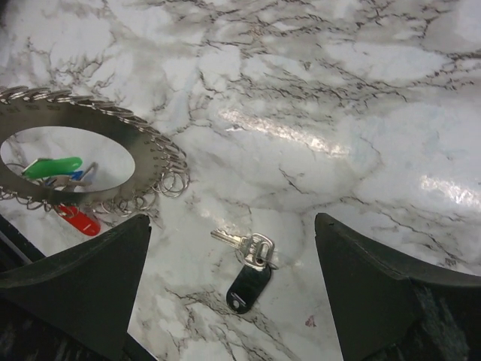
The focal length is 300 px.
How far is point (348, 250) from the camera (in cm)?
10.1
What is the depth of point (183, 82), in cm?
26.4
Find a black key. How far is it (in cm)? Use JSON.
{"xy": [251, 281], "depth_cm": 22.2}
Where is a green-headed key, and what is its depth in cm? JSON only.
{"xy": [43, 167], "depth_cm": 24.4}
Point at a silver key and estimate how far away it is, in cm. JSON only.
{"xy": [256, 247], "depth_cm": 22.3}
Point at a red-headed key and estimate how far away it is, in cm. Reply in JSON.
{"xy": [86, 223], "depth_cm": 28.5}
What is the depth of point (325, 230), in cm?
12.9
